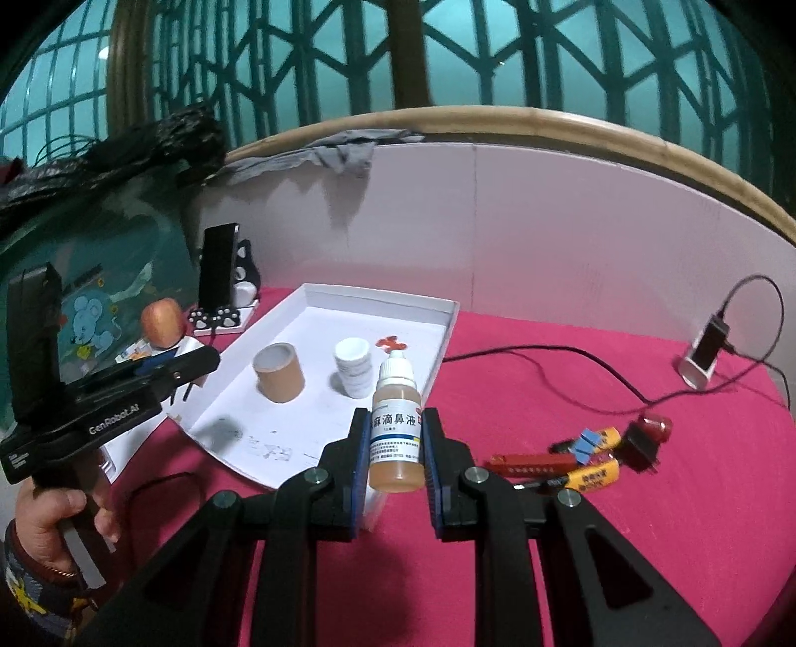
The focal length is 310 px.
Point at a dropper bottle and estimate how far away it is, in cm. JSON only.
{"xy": [396, 468], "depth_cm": 9.4}
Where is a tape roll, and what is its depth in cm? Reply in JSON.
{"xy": [280, 378], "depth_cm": 30.5}
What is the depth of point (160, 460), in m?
0.259
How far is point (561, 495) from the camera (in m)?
0.066
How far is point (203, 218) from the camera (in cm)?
52.4
